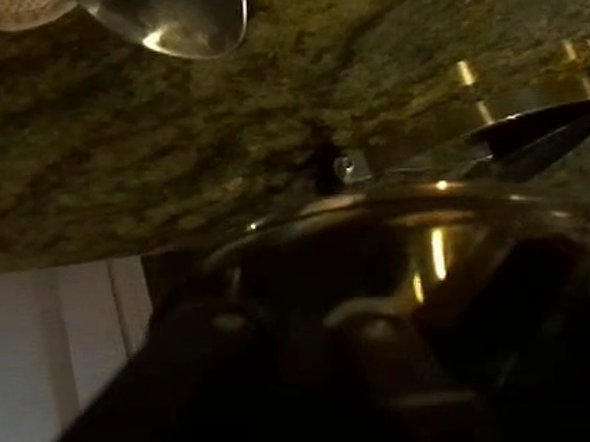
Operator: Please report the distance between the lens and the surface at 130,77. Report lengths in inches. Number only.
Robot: 19.8
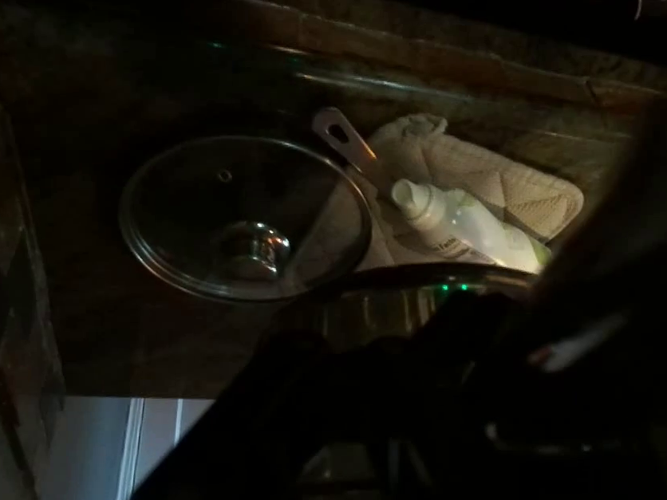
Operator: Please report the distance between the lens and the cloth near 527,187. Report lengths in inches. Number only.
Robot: 17.1
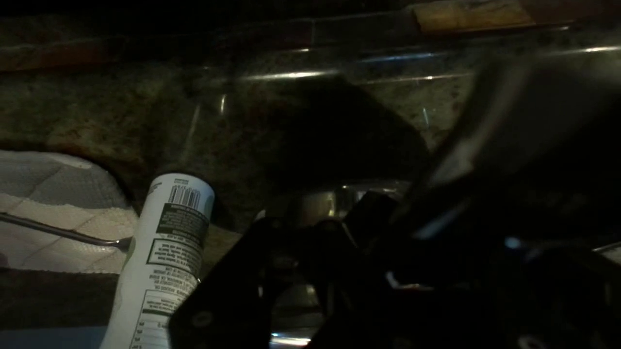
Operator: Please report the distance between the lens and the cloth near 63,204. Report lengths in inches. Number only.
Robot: 11.8
